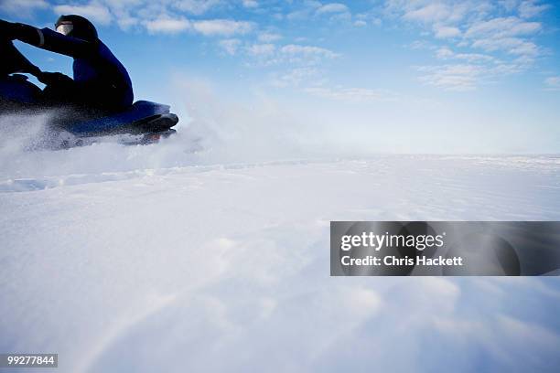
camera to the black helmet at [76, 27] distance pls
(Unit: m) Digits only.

2.160

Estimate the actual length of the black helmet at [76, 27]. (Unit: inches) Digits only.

12.2

